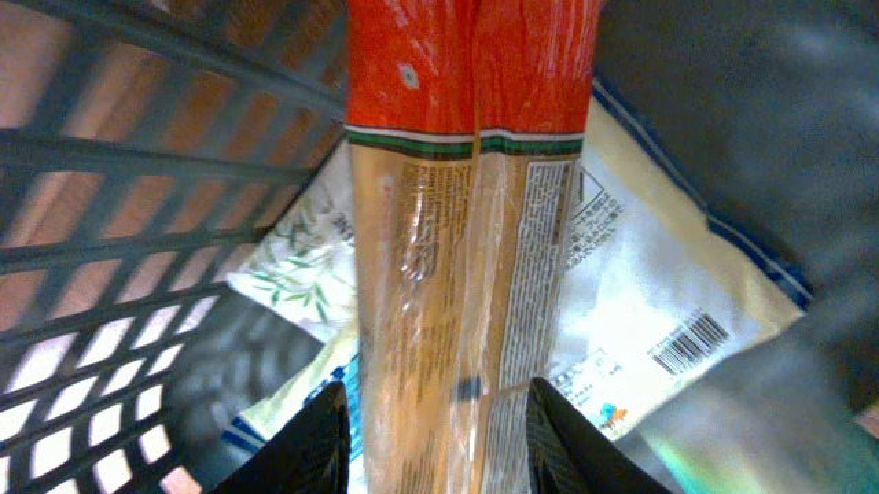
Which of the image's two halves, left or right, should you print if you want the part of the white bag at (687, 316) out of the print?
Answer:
Left
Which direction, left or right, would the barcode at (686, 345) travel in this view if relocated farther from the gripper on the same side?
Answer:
Right
